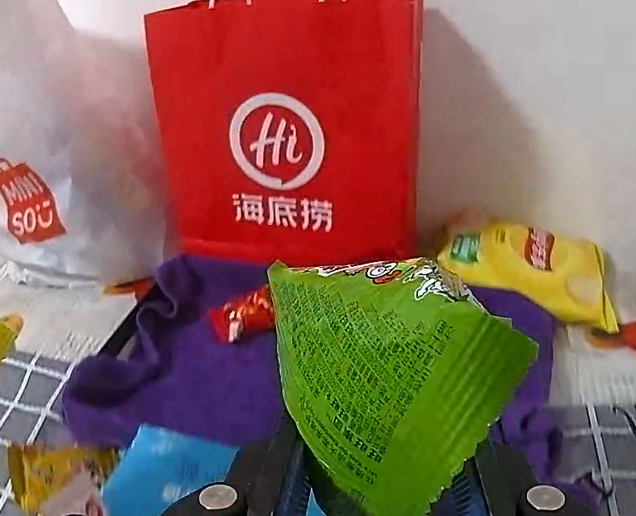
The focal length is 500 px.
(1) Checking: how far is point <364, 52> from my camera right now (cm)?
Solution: Roughly 34.0 centimeters from the viewpoint.
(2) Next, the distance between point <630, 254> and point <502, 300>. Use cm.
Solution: I'd say 21.1 centimeters.
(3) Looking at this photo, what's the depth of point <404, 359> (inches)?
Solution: 3.1 inches or so.
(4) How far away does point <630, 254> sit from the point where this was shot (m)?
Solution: It's 0.482 meters away.
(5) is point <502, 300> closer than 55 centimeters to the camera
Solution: yes
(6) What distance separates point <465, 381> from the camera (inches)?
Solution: About 2.8 inches from the camera.
